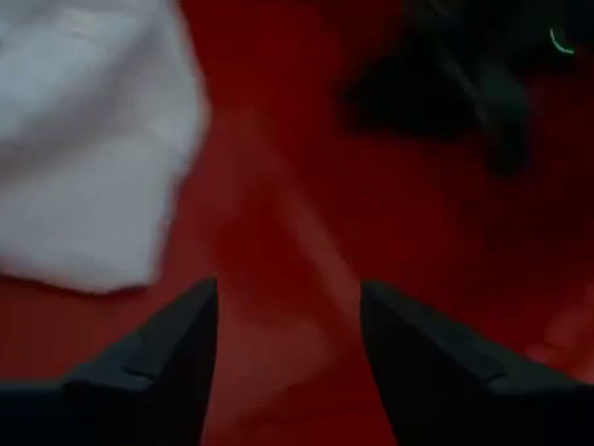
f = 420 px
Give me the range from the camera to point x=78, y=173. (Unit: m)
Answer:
0.240
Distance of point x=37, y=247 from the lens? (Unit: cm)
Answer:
22.2
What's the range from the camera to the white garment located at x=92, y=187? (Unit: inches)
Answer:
9.6
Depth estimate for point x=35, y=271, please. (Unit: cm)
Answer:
22.1
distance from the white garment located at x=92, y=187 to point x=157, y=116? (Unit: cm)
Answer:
7.0
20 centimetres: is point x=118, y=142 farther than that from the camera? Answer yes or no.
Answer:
yes
